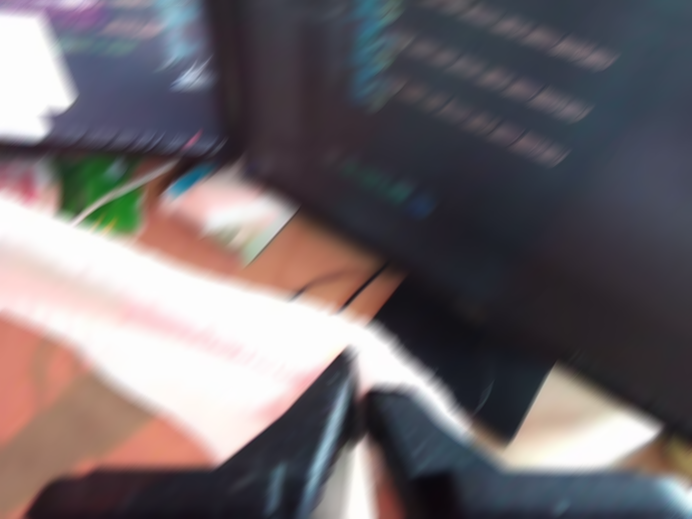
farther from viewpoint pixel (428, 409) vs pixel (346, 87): pixel (346, 87)
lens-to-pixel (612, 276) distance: 332 mm
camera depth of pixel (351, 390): 113 mm
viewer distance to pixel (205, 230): 577 mm
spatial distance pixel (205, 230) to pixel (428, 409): 516 mm
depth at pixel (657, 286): 317 mm
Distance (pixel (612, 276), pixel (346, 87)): 221 mm
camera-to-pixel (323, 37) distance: 345 mm
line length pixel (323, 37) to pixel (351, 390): 294 mm
